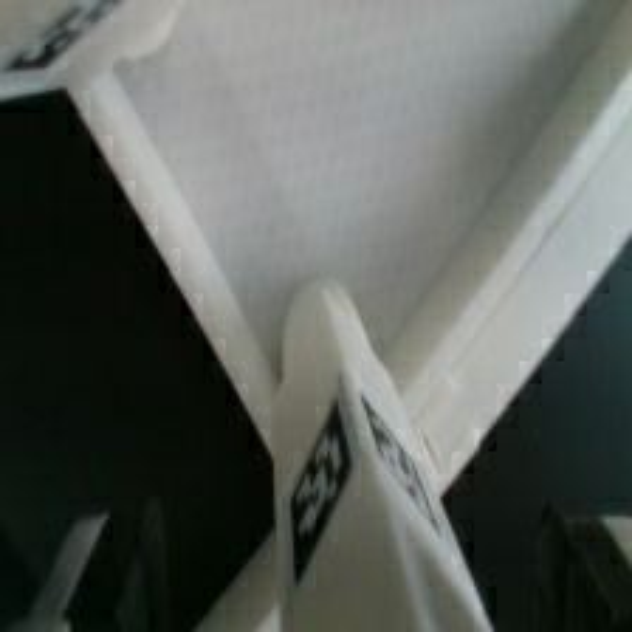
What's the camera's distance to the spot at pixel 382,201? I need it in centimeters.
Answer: The estimated depth of the spot at pixel 382,201 from the camera is 17.7 cm.
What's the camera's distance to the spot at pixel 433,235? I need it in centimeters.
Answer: The estimated depth of the spot at pixel 433,235 from the camera is 18.2 cm.
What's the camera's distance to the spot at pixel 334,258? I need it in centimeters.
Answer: The estimated depth of the spot at pixel 334,258 from the camera is 17.9 cm.
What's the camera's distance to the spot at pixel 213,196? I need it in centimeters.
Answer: The estimated depth of the spot at pixel 213,196 from the camera is 16.9 cm.
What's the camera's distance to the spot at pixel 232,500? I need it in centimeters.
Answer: The estimated depth of the spot at pixel 232,500 from the camera is 19.4 cm.
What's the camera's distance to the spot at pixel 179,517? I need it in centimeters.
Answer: The estimated depth of the spot at pixel 179,517 from the camera is 19.3 cm.
